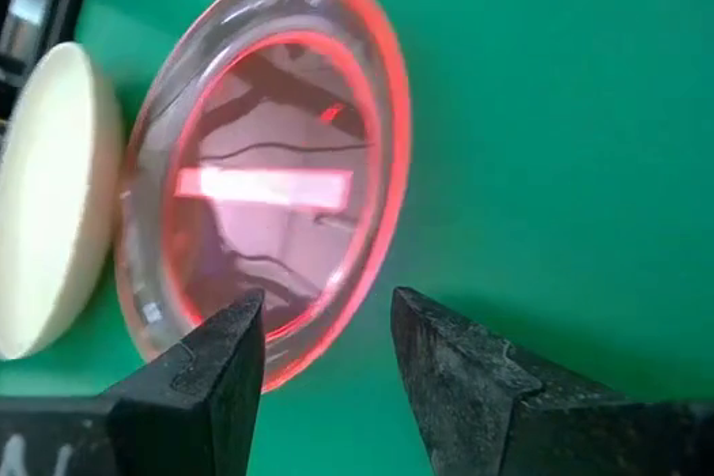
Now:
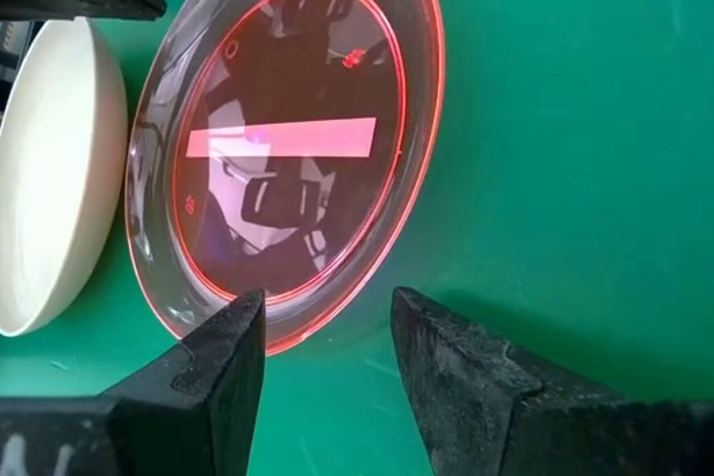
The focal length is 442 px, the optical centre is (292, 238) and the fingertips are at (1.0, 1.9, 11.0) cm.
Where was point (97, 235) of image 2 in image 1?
[92, 264]
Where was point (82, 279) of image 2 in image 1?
[79, 304]
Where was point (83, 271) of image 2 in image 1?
[80, 296]
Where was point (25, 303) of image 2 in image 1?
[23, 326]
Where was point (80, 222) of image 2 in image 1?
[76, 253]
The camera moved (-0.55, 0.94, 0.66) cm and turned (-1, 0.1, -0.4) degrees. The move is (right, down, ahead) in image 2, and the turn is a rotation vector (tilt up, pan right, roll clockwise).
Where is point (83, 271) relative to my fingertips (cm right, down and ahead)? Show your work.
In image 1: (80, 296)
Lens distortion: small
Without the rotation = (80, 296) rotated by (1, -0.1, 0.4) degrees = (79, 287)
Shift in y = 287 - 271 = 16 px
Pixels from centre = 287 - 238 = 49 px
Depth = (focal length · move down - pixels from centre · move ahead) / shift = (442 · 0.94 - 49 · 0.66) / 16 = (415.48 - 32.34) / 16 = 383.14 / 16 = 23.9 cm
Right of the camera = (x - centre x) · depth / focal length = (83 - 292) · 23.9 / 442 = -11.3 cm
Down from the camera = (y - centre y) · depth / focal length = (271 - 238) · 23.9 / 442 = 1.8 cm
Offset = (right, down, depth) - fingertips = (-11.3, 1.8, 23.9) - (1.0, 1.9, 11.0) = (-12.3, -0.1, 12.9) cm
Between the fingers? no
